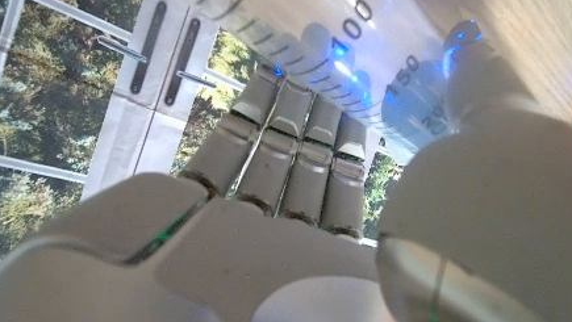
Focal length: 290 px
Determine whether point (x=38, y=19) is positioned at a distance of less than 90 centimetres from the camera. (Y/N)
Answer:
Y.
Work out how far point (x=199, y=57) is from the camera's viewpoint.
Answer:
46.4 centimetres.
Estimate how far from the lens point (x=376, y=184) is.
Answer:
67.8 centimetres.
